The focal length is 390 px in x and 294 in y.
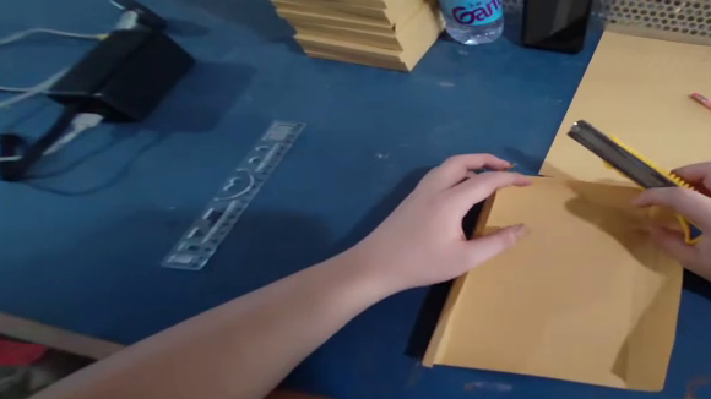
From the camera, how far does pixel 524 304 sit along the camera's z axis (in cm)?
27.6

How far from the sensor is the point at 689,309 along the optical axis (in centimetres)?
22.4

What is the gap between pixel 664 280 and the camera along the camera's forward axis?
0.788 feet

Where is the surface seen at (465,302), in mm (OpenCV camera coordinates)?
(76, 106, 298)

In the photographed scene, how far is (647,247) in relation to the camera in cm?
26.1

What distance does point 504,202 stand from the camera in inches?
13.26

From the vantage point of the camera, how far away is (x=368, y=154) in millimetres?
431

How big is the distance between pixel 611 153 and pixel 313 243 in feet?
0.893

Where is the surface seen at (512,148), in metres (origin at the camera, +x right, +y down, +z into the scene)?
(0.143, -0.068, 0.369)

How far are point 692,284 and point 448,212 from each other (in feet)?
0.679

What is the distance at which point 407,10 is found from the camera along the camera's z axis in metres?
0.450

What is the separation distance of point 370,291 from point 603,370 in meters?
0.177

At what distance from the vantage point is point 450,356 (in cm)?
28.2

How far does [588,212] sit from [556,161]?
0.258ft

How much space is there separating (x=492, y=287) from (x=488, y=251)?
0.185 ft

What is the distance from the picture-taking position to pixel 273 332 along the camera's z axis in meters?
0.295

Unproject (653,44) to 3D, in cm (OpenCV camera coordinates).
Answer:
(33.9, -26.1, 38.7)

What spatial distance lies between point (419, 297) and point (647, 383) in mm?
182
